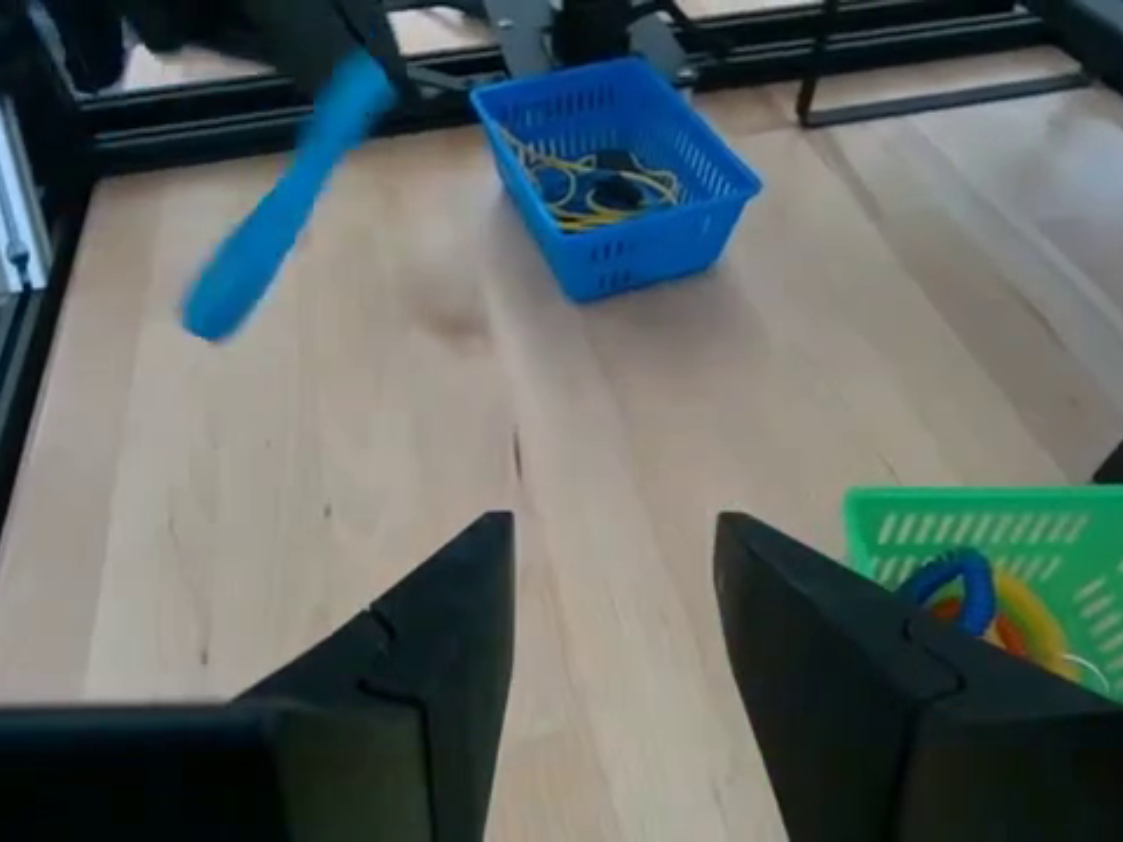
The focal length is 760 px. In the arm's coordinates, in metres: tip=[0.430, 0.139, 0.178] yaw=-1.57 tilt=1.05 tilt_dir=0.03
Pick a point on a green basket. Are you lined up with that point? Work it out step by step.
Green basket: at (1089, 541)
Spot straight below the gripper: (613, 832)
Offset right in the image ≈ 0.182 m
Offset up in the image ≈ 0.089 m
Image right, in the arm's axes = (cos(yaw), sin(yaw)) = (cos(-1.57), sin(-1.57)) = (0.001, -1.000)
Image up, in the arm's axes = (-sin(yaw), cos(yaw)) = (1.000, 0.001)
Move = offset right · image right + offset up · image up = 0.182 · (0.001, -1.000) + 0.089 · (1.000, 0.001) = (0.089, -0.182) m
New position = tip + move = (0.430, 0.139) + (0.089, -0.182) = (0.519, -0.043) m
Distance to move = √(0.089² + (-0.182)²) = 0.203 m
Lined up (within 0.02 m)? 0.203 ≥ 0.02, so no
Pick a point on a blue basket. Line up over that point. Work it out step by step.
Blue basket: at (586, 108)
Spot straight below the gripper: (613, 832)
Offset right in the image ≈ 0.003 m
Offset up in the image ≈ 0.403 m
Image right, in the arm's axes = (cos(yaw), sin(yaw)) = (cos(-1.57), sin(-1.57)) = (0.001, -1.000)
Image up, in the arm's axes = (-sin(yaw), cos(yaw)) = (1.000, 0.001)
Move = offset right · image right + offset up · image up = 0.003 · (0.001, -1.000) + 0.403 · (1.000, 0.001) = (0.403, -0.003) m
New position = tip + move = (0.430, 0.139) + (0.403, -0.003) = (0.833, 0.136) m
Distance to move = √(0.403² + (-0.003)²) = 0.403 m
Lined up before the move (within 0.02 m)? 0.403 ≥ 0.02, so no
